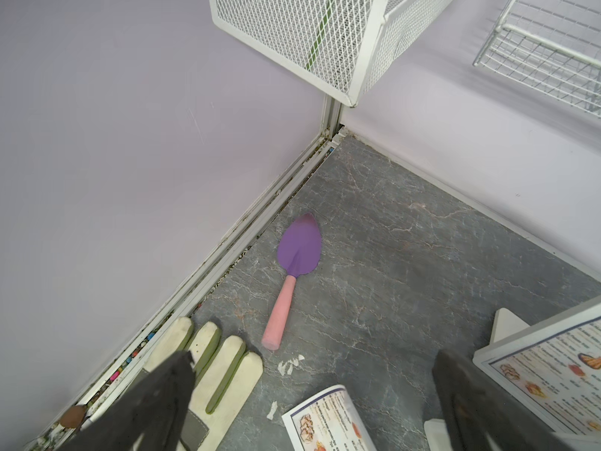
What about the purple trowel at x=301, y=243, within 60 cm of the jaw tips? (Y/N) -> Y.
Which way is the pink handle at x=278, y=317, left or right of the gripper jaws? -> left
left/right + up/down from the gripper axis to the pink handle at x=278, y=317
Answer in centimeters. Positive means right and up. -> [-4.1, -18.5]
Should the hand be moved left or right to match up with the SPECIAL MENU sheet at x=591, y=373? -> right
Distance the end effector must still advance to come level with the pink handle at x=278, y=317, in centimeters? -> 20.0
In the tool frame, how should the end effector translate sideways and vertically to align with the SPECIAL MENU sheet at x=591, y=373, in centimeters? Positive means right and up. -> [32.3, -18.6]
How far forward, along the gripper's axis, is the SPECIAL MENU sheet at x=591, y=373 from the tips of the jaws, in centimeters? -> 12.1
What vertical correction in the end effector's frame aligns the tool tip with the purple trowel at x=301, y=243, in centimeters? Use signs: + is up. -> -13.8
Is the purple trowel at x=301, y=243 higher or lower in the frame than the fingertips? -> Higher.
